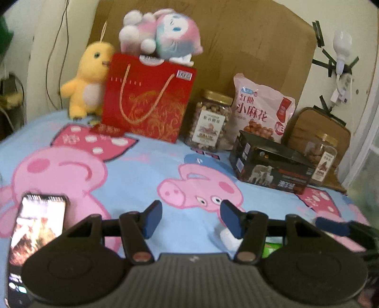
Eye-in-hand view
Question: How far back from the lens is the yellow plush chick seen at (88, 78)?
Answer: Looking through the camera, the yellow plush chick seen at (88, 78) is about 34.8 cm away.

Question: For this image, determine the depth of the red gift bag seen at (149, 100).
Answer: From where the picture was taken, the red gift bag seen at (149, 100) is about 38.4 cm away.

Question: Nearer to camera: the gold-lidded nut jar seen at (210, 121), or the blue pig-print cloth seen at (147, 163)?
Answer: Comparing how far the gold-lidded nut jar seen at (210, 121) and the blue pig-print cloth seen at (147, 163) are from the camera, the nearer is the blue pig-print cloth.

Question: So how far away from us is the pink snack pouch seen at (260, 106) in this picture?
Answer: The camera is separated from the pink snack pouch seen at (260, 106) by 47.0 cm.

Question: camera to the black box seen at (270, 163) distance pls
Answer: The black box seen at (270, 163) is at a depth of 35.2 cm.

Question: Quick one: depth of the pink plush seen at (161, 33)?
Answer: The range from the camera to the pink plush seen at (161, 33) is 32.6 cm.

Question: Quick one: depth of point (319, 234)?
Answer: Relative to the camera, point (319, 234) sits at a depth of 6.3 cm.

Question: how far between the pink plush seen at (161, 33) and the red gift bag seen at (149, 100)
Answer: Measured in 3D, the distance from the pink plush seen at (161, 33) to the red gift bag seen at (149, 100) is 16.8 cm.

